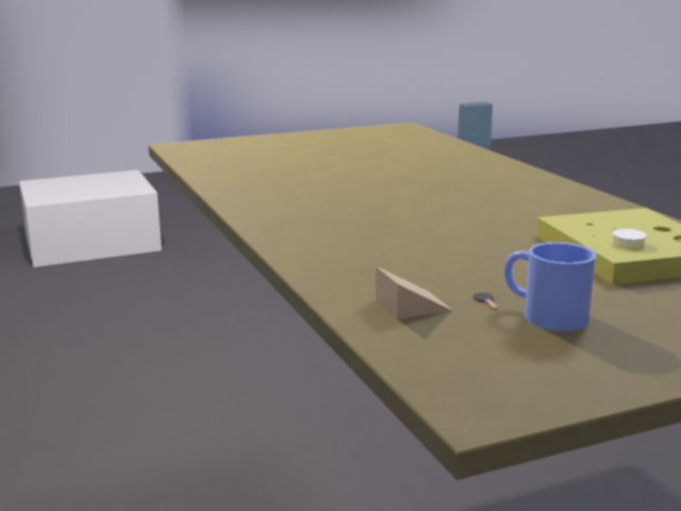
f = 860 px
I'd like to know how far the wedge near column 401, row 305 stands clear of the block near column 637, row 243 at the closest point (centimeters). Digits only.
24.1
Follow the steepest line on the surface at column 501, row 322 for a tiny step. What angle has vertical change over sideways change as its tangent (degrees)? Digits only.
0
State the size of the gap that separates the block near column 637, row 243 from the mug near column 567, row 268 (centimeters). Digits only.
11.2
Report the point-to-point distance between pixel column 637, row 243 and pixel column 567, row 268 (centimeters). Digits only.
25.9
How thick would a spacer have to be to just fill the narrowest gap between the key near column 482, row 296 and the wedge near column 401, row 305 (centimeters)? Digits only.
4.3
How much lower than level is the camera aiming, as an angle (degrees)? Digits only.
19
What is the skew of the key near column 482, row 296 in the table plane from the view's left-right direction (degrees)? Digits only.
77
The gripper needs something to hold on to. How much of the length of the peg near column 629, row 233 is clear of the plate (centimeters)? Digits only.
1.5
